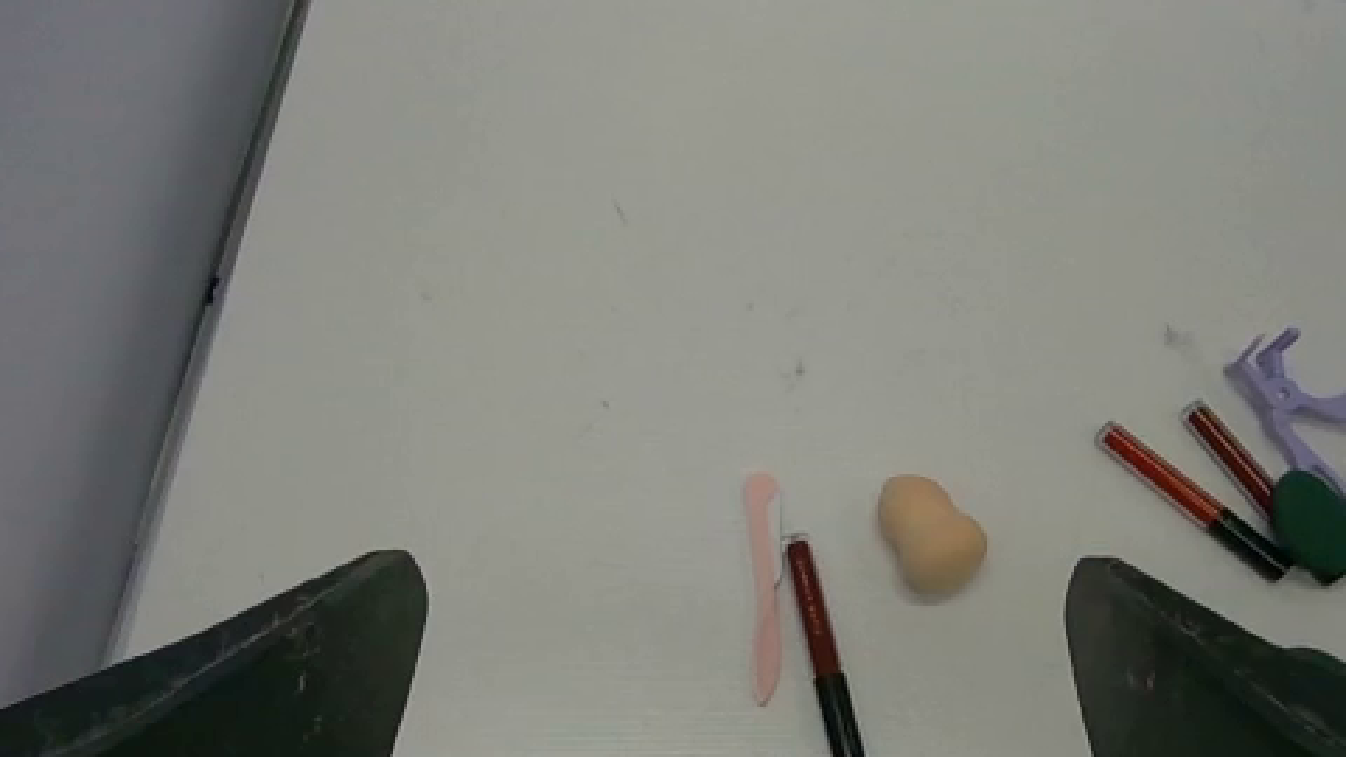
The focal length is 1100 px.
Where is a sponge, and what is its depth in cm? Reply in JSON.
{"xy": [929, 536], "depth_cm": 46.1}
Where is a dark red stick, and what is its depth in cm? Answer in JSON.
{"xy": [823, 651], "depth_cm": 46.0}
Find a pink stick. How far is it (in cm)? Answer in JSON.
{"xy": [764, 584], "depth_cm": 48.2}
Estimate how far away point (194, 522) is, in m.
0.49
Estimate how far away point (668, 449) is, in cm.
51.0
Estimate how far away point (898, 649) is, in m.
0.47
